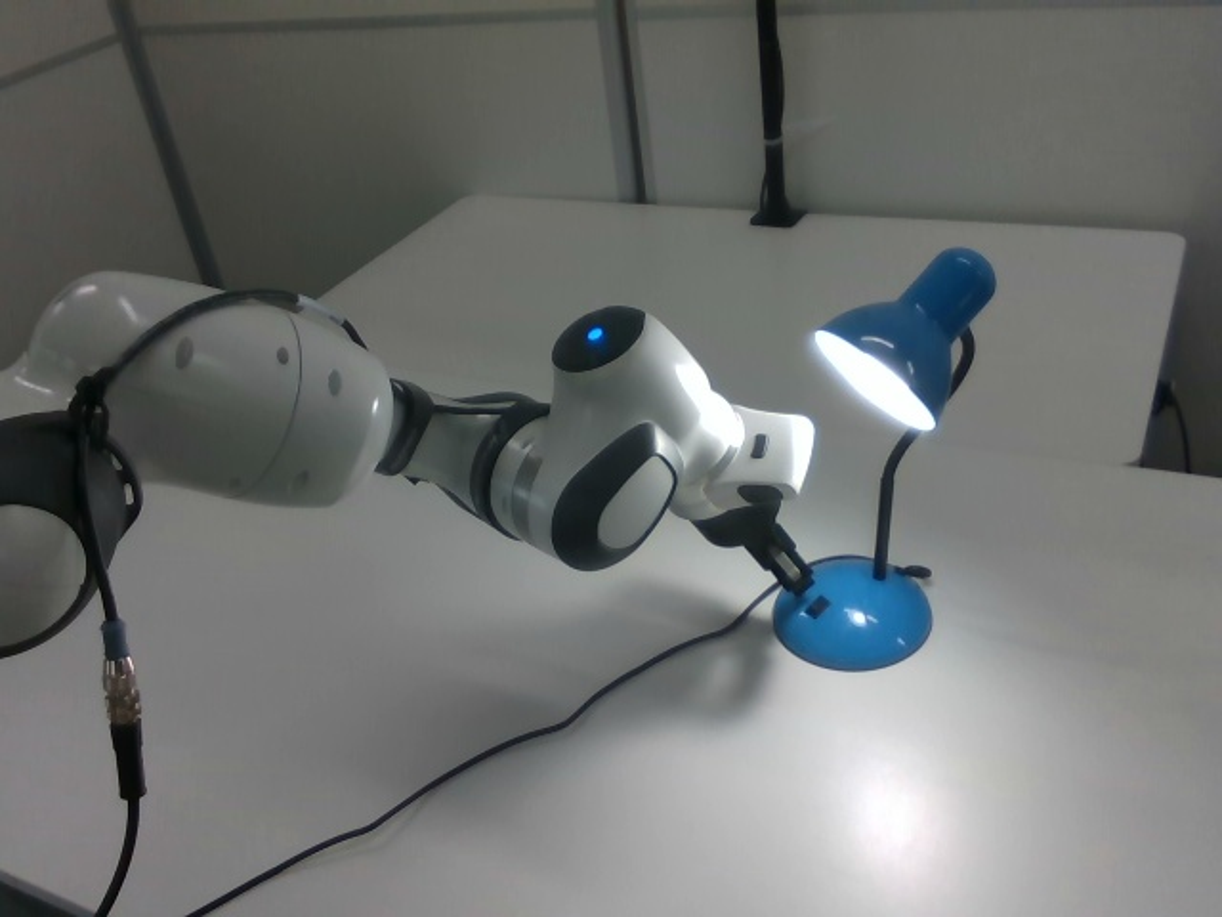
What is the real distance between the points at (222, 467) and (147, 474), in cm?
3.6
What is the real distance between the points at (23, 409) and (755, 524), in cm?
53.9
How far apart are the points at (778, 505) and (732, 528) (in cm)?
4.5
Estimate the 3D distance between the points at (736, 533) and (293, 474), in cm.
39.8
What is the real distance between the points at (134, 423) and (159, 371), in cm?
2.8
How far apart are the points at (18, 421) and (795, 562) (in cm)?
60.1
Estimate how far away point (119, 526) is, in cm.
53.7
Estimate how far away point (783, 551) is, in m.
0.93
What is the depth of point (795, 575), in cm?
92.5
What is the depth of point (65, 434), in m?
0.52
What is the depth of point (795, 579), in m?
0.93
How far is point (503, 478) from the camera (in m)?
0.81
